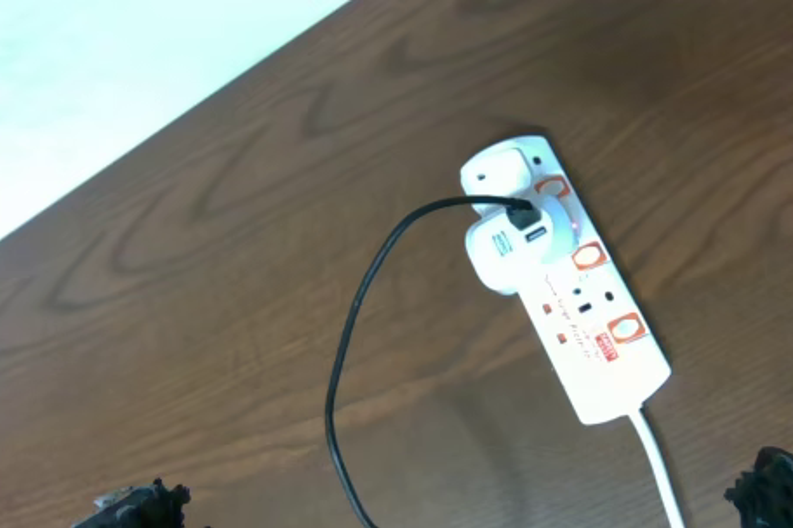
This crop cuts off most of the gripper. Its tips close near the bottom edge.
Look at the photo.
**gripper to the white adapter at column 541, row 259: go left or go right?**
right

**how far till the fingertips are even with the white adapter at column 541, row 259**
26.6 cm

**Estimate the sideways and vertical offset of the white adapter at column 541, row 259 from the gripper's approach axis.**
right by 6.1 cm, then down by 4.8 cm

